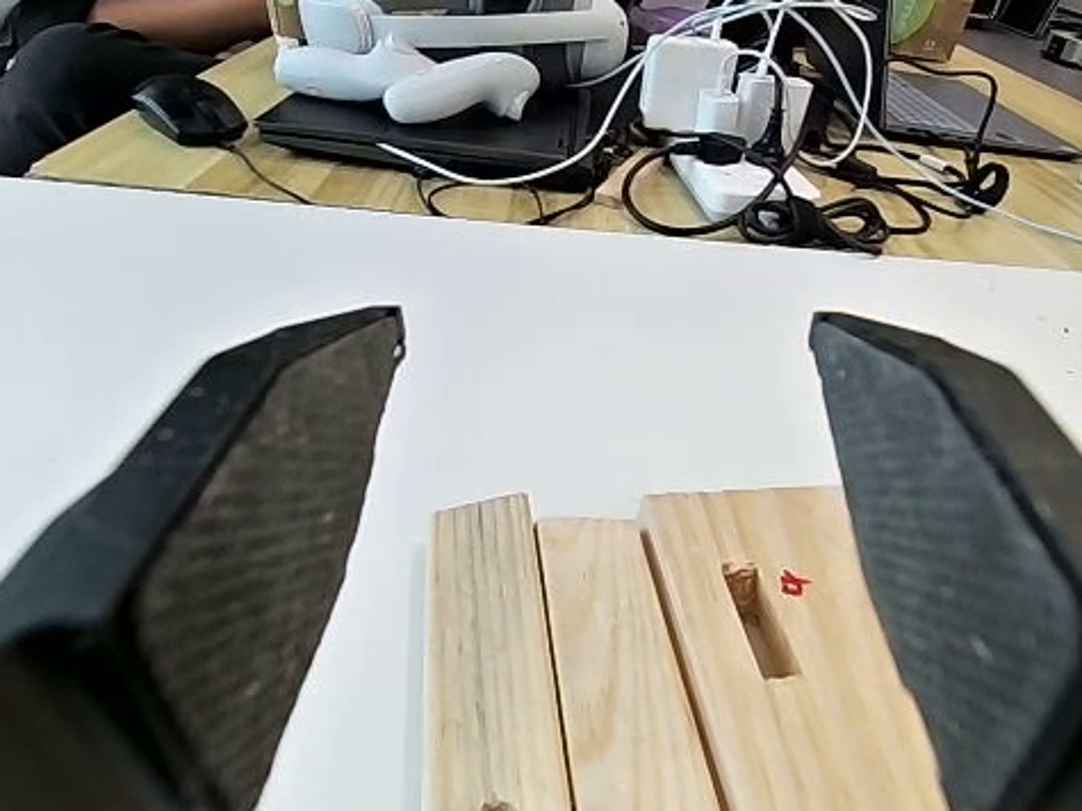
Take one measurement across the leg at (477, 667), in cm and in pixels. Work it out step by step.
True span ≈ 3.3 cm
Edge pixels: (427, 667), (550, 667)
Apparent span = 550 - 427 = 123 px
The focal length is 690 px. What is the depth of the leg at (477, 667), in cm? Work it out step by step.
Depth = focal length * true span / apparent span = 690 * 3.3 / 123 = 18.5 cm
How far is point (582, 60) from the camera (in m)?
0.65
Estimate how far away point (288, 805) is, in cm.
17.4
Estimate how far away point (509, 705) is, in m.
0.18
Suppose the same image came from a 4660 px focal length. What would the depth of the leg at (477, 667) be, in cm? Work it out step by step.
Depth = focal length * true span / apparent span = 4660 * 3.3 / 123 = 125.0 cm
